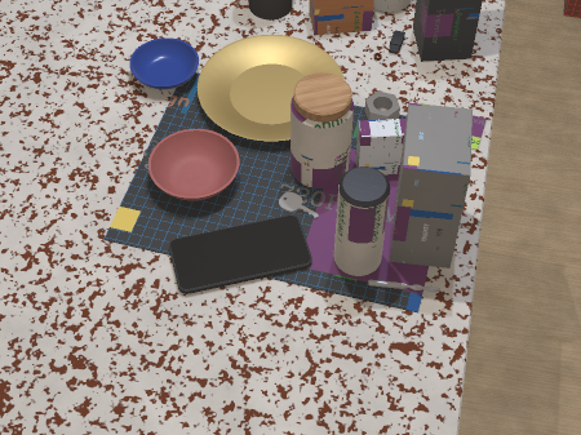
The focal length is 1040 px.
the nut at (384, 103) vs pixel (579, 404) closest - the nut at (384, 103)
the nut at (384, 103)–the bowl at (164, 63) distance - 0.29 m
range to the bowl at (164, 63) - 1.35 m
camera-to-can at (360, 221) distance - 1.07 m
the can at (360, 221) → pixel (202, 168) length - 0.26 m
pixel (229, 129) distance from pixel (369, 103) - 0.18 m
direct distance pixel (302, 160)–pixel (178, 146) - 0.16 m
